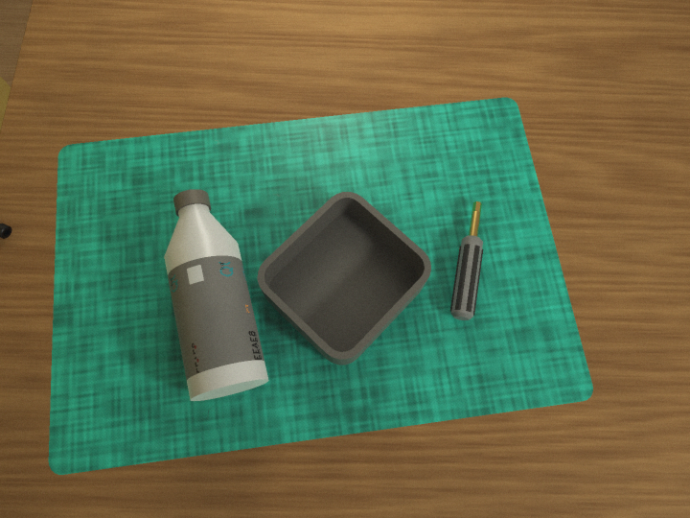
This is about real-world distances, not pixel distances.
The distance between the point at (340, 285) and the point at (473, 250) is 121mm.
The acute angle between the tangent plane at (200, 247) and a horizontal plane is 9°.
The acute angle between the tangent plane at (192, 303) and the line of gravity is 70°.
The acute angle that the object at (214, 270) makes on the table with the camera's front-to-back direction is 18°.
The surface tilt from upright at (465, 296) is 83°.
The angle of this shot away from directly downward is 18°.
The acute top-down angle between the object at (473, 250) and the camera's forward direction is 9°.
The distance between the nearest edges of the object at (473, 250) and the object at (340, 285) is 25mm.
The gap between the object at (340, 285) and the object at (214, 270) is 10mm.
